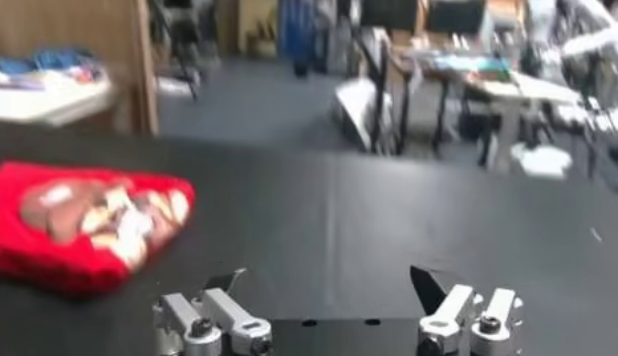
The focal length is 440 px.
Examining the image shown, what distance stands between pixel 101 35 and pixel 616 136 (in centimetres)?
184.1

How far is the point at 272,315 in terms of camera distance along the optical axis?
0.391 metres

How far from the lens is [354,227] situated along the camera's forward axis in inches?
21.55

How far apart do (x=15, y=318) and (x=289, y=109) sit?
13.497ft

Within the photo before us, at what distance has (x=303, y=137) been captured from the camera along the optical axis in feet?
11.716

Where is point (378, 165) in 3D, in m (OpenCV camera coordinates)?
(0.119, -0.022, 0.748)

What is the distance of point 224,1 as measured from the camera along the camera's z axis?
24.044 ft

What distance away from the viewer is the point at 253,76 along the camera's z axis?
5980 mm

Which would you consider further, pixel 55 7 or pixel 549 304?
pixel 55 7

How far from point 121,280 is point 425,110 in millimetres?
4188

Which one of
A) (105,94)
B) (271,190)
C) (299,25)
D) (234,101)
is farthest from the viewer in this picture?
(299,25)

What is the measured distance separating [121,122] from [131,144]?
28.08 inches

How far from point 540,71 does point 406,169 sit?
6.953 ft

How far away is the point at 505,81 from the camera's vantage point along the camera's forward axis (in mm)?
1744

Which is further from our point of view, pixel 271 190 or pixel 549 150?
pixel 549 150

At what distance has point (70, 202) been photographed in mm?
459

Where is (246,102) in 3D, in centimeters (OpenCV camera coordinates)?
(-66.1, -78.6, 457.5)

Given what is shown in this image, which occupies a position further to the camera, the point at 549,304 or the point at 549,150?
the point at 549,150

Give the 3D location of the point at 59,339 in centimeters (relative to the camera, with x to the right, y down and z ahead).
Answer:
(-20.0, 12.9, 34.7)

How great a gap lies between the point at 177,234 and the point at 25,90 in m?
0.842

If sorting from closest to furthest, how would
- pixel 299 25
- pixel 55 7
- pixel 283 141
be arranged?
pixel 55 7, pixel 283 141, pixel 299 25

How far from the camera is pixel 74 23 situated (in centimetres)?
154.3

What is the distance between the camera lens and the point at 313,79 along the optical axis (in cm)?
607.1
